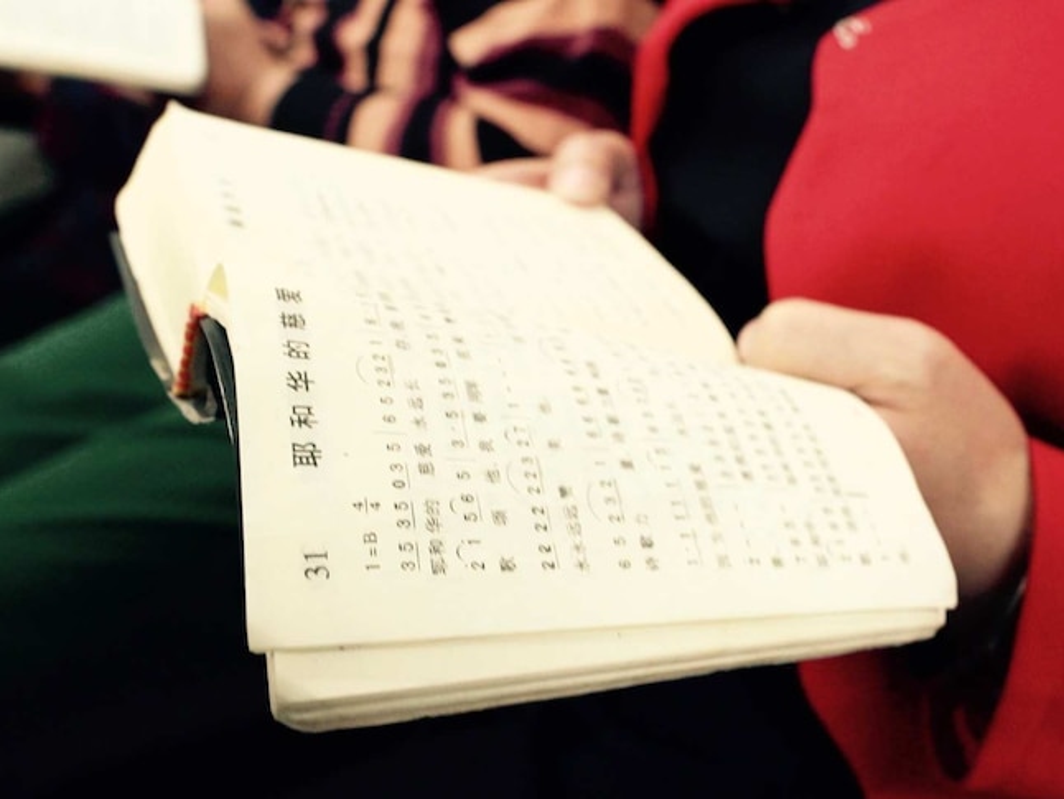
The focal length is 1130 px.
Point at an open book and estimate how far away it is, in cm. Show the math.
Pixel: (499, 440)
Edges: (124, 249), (921, 638)
Apparent size = √((921 - 124)² + (638 - 249)²) = 887 px
Real size ≈ 21.0 cm
Depth = focal length × real size / apparent size = 1130 × 21.0 / 887 = 26.8 cm
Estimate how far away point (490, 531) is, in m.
0.241
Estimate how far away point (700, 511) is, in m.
0.271
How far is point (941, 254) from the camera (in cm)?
35.2
